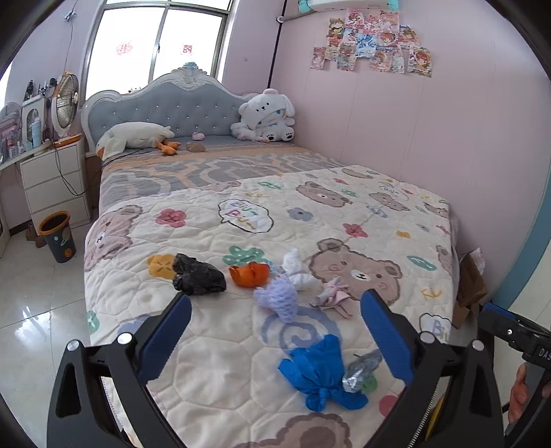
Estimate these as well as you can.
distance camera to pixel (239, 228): 519 millimetres
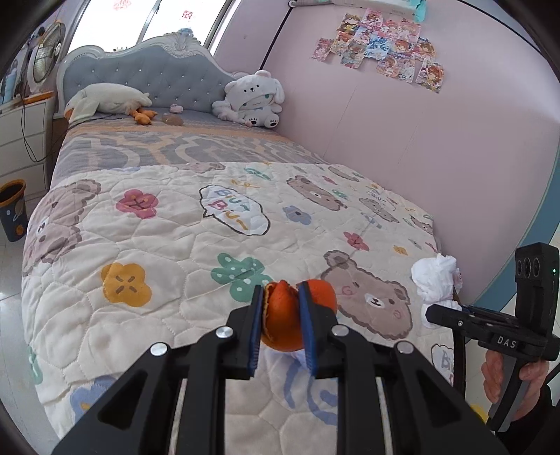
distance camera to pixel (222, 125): 1460 millimetres
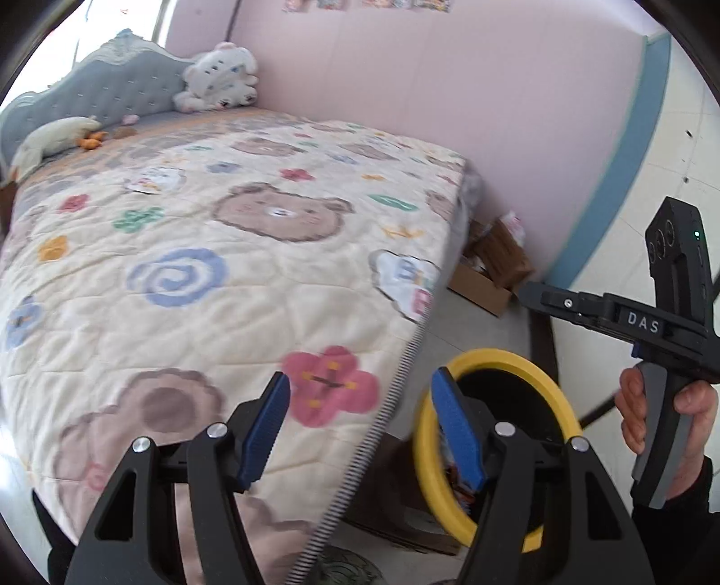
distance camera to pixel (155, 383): 165 millimetres
